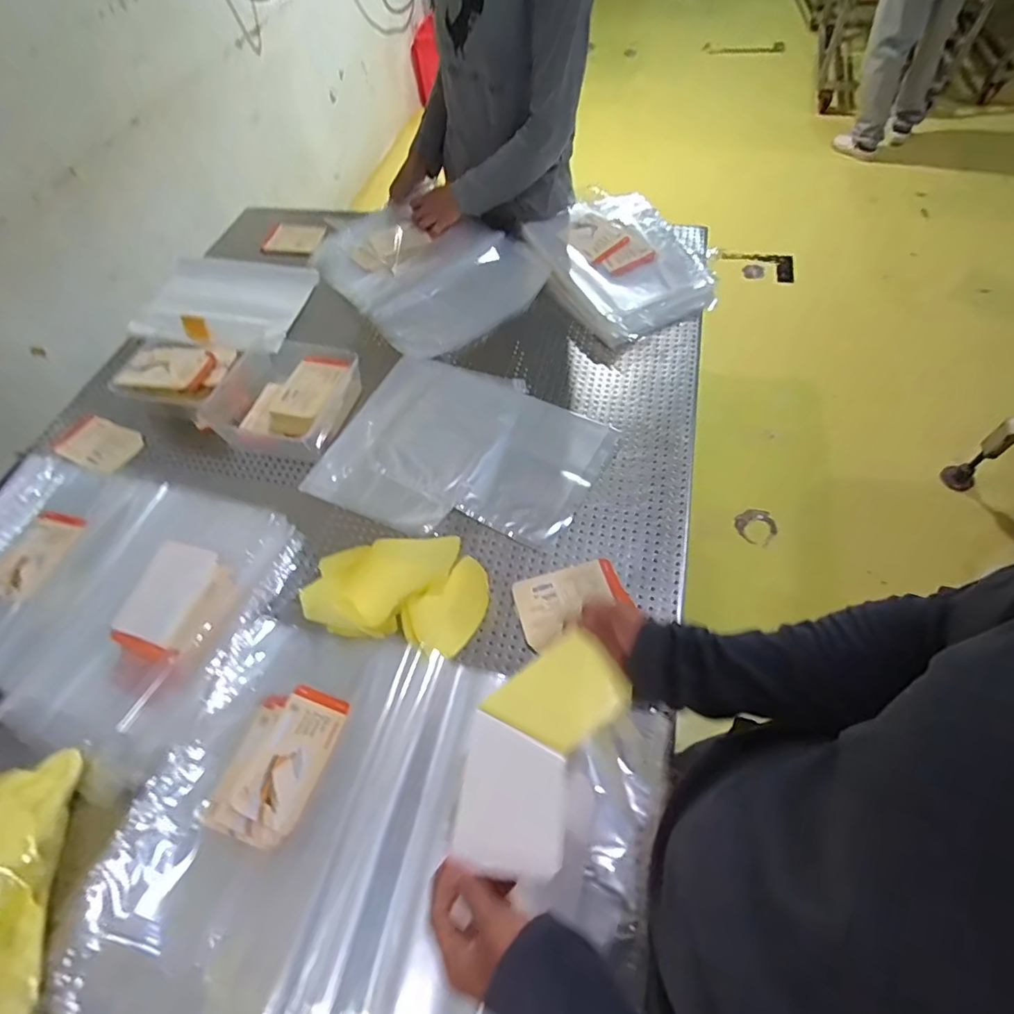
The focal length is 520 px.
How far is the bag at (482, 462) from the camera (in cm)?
77.9
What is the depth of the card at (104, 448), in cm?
84.7
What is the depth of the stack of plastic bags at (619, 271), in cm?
96.8
